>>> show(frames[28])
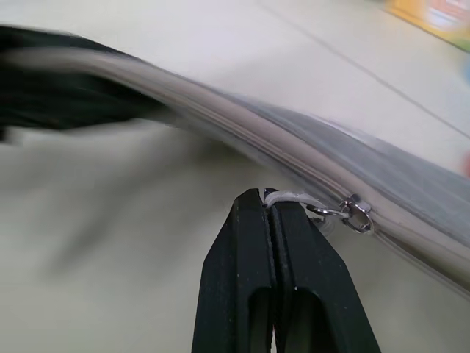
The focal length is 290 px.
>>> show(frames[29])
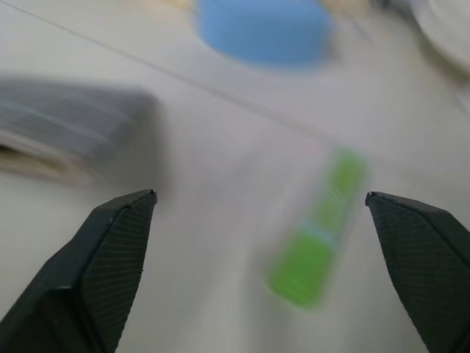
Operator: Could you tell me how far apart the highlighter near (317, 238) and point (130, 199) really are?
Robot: About 11.5 cm, straight-line.
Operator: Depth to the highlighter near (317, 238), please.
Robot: Around 16.4 cm.
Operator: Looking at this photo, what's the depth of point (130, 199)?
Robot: Roughly 8.5 cm from the viewpoint.
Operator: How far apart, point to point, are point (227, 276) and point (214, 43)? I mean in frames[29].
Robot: Somewhere around 24.3 cm.
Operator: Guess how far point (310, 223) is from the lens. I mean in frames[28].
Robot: Roughly 7.2 cm from the viewpoint.
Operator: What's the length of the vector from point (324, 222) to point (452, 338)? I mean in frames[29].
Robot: I'd say 11.0 cm.
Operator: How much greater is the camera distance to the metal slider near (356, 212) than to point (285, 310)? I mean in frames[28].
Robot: Close to 2.1 cm.
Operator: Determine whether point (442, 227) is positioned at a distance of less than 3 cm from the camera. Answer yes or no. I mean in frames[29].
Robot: No.
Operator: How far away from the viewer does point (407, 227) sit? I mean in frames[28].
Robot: It's 7.4 cm away.
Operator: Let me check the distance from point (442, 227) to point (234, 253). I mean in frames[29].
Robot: Roughly 10.6 cm in a straight line.
